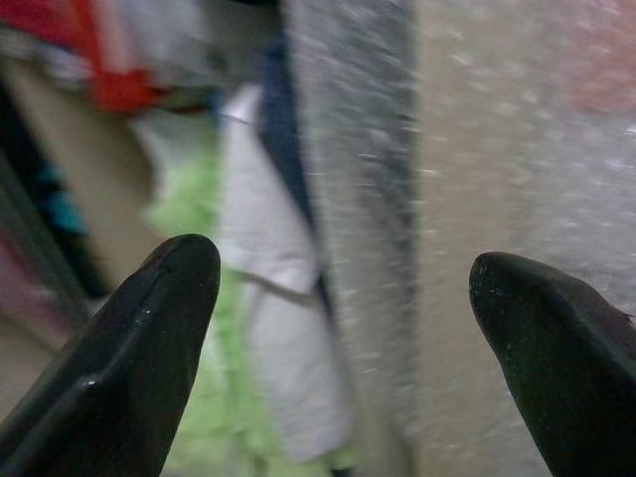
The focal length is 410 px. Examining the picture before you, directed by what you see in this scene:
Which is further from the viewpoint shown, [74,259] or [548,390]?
[74,259]

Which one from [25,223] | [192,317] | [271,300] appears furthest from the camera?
[25,223]

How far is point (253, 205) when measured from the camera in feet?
1.327

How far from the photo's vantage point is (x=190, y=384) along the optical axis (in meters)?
0.085

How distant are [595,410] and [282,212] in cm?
36.6

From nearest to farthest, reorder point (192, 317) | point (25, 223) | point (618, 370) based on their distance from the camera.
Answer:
point (618, 370)
point (192, 317)
point (25, 223)

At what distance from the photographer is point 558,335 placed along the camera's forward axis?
0.069 meters

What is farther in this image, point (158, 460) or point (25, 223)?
point (25, 223)

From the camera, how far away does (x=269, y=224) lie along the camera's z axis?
1.354 feet

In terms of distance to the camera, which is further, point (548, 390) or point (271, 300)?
point (271, 300)

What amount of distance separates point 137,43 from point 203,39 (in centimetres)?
5.8

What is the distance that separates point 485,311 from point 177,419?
2.82 inches

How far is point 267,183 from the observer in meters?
0.402

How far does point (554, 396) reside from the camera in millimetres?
71

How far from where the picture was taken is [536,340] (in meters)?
0.075

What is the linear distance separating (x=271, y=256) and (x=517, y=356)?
0.352 metres

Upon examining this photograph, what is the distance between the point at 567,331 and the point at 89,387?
73 millimetres

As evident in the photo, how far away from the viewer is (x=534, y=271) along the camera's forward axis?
0.079 metres

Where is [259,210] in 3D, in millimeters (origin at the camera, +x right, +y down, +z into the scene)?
(-62, -29, 407)

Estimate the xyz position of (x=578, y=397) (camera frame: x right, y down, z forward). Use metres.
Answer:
(0.041, 0.025, 0.064)

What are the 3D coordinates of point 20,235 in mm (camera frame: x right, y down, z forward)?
(-627, -8, 838)

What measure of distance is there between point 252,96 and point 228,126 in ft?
0.123

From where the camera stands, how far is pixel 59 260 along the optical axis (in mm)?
884
